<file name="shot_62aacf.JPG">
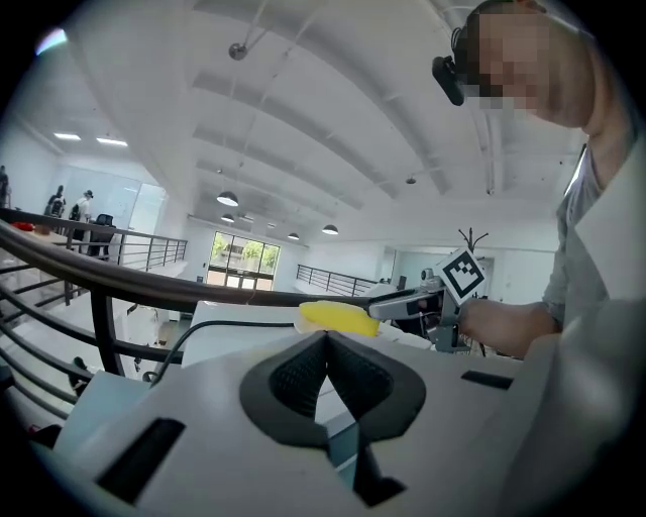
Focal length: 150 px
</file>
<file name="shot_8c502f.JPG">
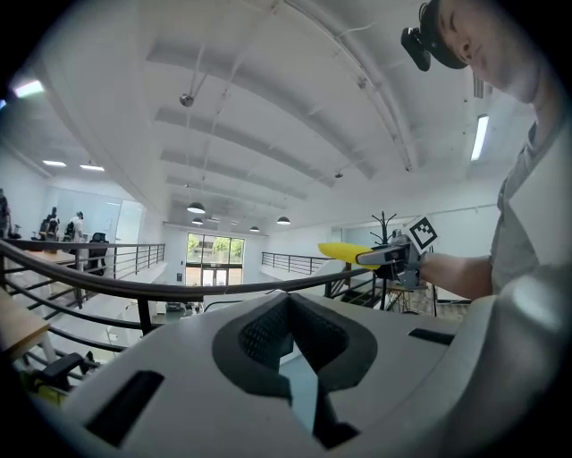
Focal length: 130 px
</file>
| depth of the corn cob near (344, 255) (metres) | 0.31 |
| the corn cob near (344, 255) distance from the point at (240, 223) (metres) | 7.01 |
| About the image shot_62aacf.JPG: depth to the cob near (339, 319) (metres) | 0.27 |
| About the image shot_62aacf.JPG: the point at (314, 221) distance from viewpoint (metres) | 6.50 |
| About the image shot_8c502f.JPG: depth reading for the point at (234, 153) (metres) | 3.35 |
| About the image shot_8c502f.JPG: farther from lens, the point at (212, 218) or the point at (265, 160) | point at (212, 218) |
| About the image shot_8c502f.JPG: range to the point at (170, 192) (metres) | 4.62 |
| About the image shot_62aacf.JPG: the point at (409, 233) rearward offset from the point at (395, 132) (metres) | 2.23 |
